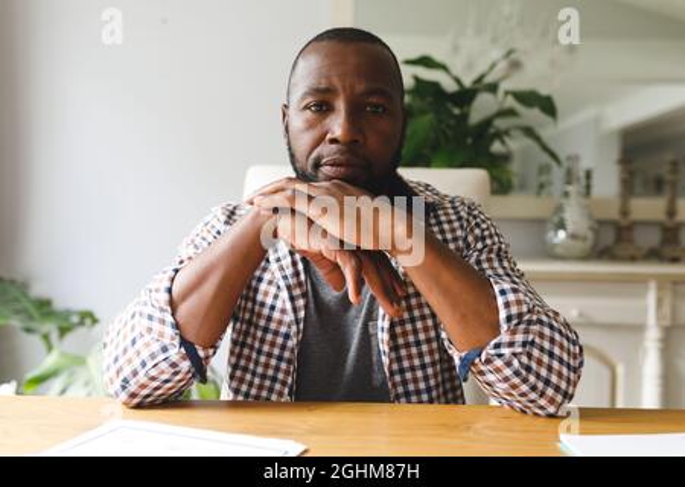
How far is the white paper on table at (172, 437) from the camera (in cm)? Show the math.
Edge pixels: (42, 451), (305, 450)
Actual span ≈ 24.9 cm
Span in the image = √((305 − 42)² + (451 − 450)²) = 263 px
Focal length ≈ 730 px
Depth = focal length × actual span / span in the image = 730 × 24.9 / 263 = 69.1 cm
